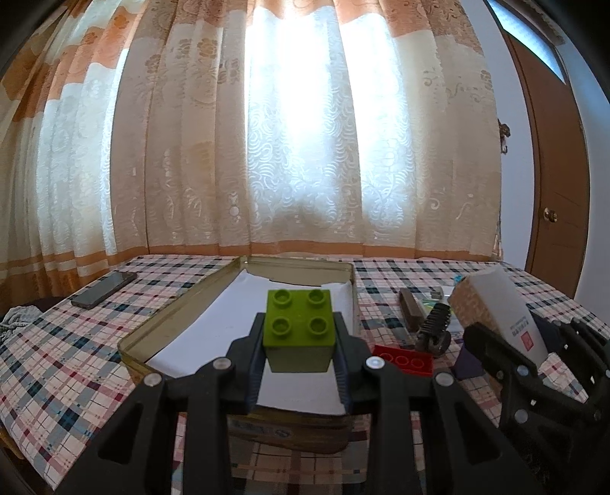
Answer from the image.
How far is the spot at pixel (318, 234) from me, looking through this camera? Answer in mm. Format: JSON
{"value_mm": 572}
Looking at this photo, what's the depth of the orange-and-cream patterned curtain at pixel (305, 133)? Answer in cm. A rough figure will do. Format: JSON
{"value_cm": 50}
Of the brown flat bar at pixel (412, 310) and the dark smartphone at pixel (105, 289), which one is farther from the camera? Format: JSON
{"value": "dark smartphone"}
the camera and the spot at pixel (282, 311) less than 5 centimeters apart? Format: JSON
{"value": false}
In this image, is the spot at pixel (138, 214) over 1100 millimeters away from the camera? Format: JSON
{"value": false}
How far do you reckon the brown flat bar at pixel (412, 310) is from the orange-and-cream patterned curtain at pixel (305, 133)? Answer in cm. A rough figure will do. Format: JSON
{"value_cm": 45}
